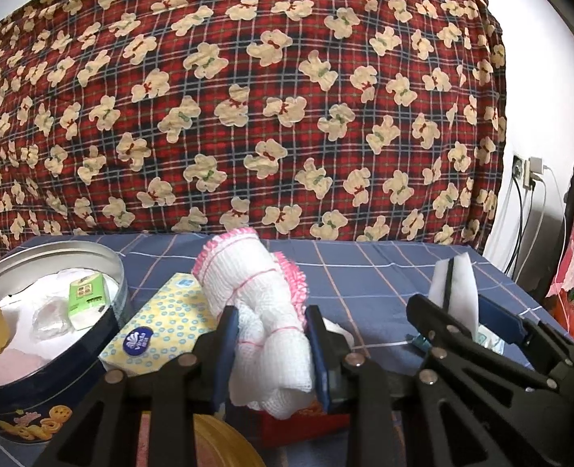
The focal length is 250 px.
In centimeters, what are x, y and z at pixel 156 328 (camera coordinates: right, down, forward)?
(-9.4, 6.8, 15.1)

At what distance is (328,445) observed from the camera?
0.122 metres

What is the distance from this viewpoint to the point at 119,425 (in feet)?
0.126

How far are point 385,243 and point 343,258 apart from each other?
0.141 m

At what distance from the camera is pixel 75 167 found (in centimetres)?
35.1

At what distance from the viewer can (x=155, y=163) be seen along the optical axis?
15.26 inches

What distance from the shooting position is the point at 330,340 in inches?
3.44

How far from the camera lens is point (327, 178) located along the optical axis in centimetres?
46.2

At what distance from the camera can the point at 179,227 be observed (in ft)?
1.492

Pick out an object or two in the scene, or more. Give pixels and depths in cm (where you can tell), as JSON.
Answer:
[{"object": "sponge", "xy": [454, 285], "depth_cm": 12.3}, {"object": "yellow tissue pack", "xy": [161, 330], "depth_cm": 15.0}, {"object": "gold lid", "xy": [234, 459], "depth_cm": 7.7}, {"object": "round blue cookie tin", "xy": [27, 403]}, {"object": "green tissue pack", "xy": [86, 303], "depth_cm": 18.2}]

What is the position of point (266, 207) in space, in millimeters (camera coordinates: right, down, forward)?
(-39, -49, 466)

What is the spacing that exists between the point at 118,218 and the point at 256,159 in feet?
0.998

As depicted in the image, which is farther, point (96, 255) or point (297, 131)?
point (297, 131)

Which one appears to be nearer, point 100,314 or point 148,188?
point 100,314

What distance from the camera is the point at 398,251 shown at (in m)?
0.466

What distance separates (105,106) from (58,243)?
10.44 inches

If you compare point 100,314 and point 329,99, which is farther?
point 329,99

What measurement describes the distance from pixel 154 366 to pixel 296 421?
0.094 meters
